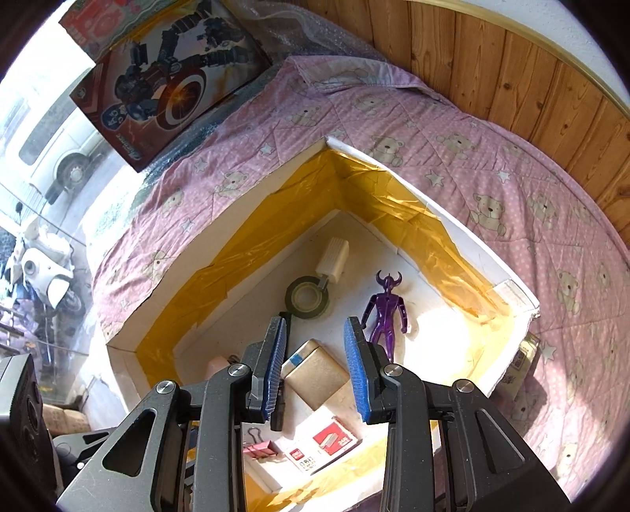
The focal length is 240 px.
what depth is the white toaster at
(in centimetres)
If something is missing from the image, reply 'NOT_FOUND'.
NOT_FOUND
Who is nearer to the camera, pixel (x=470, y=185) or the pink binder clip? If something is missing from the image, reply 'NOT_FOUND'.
pink binder clip
